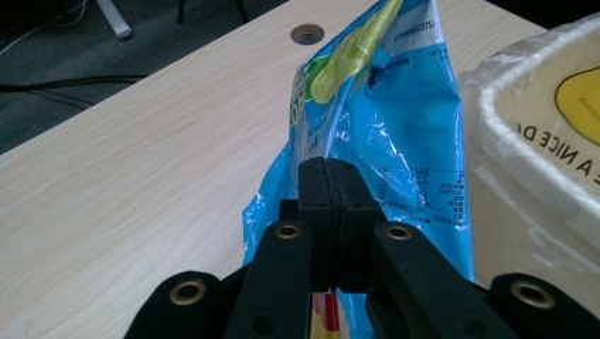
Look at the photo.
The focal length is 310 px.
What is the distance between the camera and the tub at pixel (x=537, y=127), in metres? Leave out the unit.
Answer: 0.280
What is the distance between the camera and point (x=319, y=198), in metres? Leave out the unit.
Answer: 0.086
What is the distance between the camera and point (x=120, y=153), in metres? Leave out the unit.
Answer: 0.355
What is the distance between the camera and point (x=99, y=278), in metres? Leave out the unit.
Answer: 0.284
